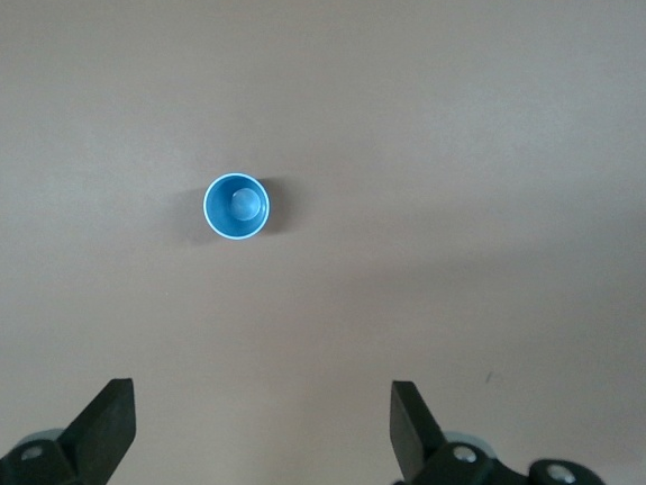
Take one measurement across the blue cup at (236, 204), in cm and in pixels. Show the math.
Physical size ≈ 8.4 cm
Endpoints: (236, 173), (236, 239)
Size in pixels = 239 - 173 = 66 px
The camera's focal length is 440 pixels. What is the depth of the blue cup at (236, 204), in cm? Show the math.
Distance = focal length × physical size / size in pixels = 440 × 8.4 / 66 = 56.0 cm
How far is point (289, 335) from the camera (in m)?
0.637
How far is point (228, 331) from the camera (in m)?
0.633
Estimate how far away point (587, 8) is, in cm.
60.0
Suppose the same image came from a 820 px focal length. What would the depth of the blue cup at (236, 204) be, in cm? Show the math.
Distance = focal length × physical size / size in pixels = 820 × 8.4 / 66 = 104.4 cm
